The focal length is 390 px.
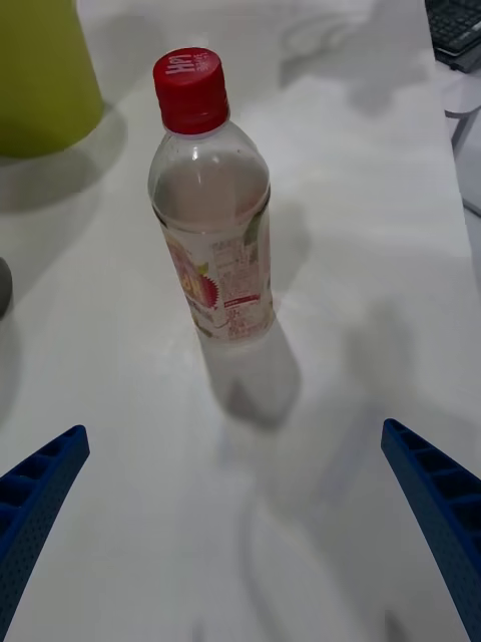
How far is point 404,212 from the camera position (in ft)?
1.280

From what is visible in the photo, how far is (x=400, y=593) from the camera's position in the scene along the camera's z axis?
0.784 feet

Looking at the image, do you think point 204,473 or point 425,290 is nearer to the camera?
point 204,473

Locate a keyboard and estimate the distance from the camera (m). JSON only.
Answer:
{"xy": [456, 30], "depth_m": 0.802}

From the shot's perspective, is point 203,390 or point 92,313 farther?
point 92,313

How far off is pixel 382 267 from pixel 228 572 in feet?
0.900

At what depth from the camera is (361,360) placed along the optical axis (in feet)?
1.037

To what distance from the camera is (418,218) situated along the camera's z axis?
0.385 meters

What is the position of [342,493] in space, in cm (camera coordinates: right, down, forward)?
(7.1, 11.7, 27.0)

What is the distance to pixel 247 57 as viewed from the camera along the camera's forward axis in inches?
21.78

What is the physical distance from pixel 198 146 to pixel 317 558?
0.253 metres

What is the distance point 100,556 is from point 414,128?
0.518 m

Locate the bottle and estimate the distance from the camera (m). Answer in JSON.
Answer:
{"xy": [213, 221], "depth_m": 0.206}

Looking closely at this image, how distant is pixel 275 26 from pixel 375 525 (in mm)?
671

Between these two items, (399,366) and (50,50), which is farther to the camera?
(50,50)

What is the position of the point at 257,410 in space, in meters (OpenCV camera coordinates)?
(0.014, 0.067, 0.303)

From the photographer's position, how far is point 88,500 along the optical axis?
28.0 cm

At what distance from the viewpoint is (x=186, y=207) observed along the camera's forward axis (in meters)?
0.201

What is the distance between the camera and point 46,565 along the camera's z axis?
0.860 ft
